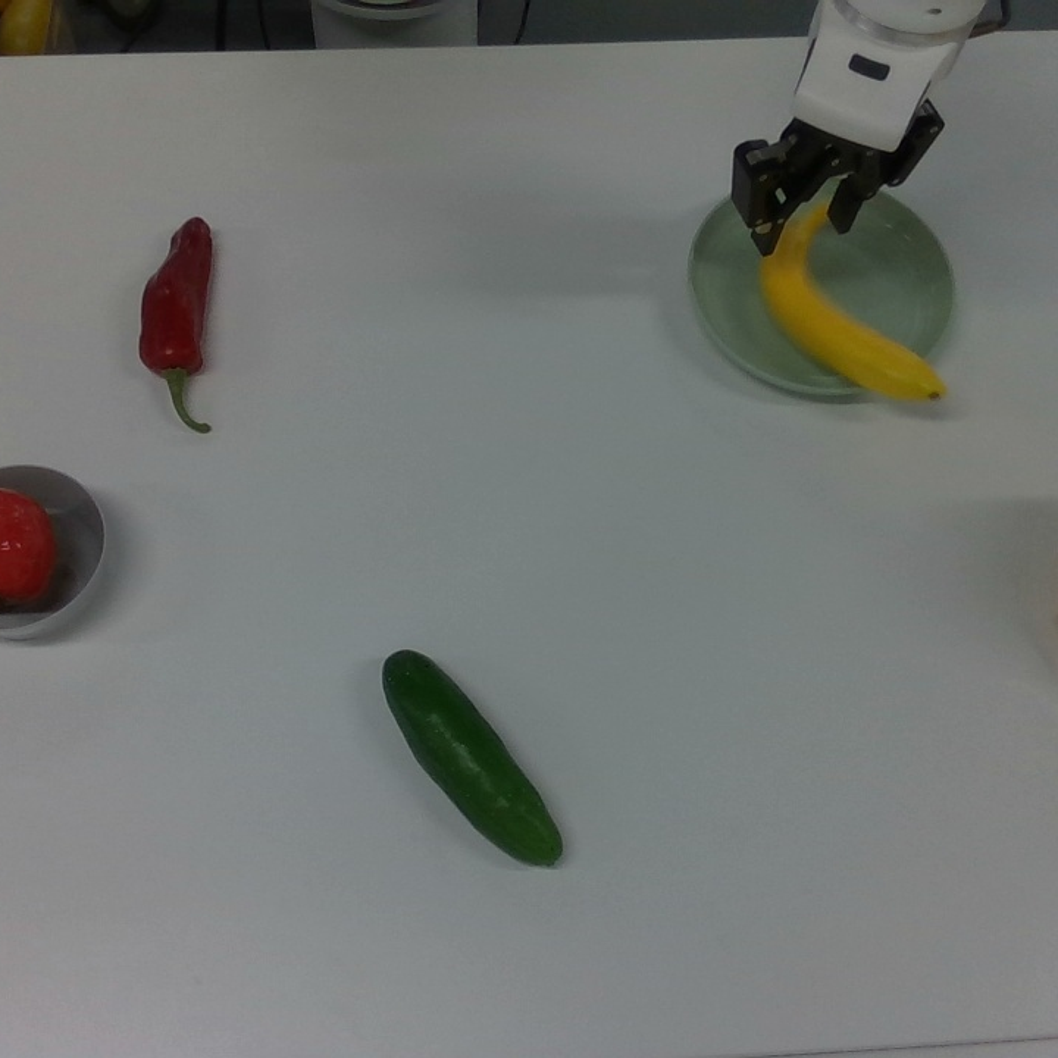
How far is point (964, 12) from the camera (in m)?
0.708
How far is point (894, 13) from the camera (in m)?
0.706
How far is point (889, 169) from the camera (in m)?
0.892
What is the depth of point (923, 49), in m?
0.718
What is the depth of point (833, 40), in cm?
72.2
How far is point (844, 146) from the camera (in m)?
0.802
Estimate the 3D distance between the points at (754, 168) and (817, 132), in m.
0.044
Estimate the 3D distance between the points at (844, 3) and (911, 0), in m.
0.039
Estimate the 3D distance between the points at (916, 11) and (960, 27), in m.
0.034
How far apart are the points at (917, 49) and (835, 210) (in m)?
0.216
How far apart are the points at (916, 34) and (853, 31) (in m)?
0.034
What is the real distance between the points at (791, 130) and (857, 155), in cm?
5.2
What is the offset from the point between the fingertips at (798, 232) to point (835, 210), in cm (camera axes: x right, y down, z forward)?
2.6, -1.5, -0.1
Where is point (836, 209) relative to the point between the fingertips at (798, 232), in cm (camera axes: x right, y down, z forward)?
2.7, -1.6, -0.1
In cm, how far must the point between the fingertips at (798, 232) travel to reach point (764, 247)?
3.8
